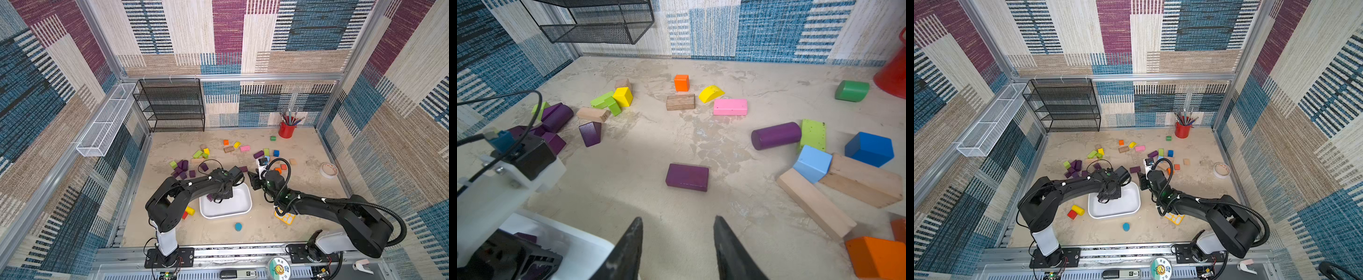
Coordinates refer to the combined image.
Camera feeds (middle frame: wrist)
Q1. Please find the distance between the flat purple brick at pixel <686, 177> and the gripper's fingertips. Answer in cm. Reply in plain English.
A1. The flat purple brick at pixel <686, 177> lies roughly 13.0 centimetres from the fingertips.

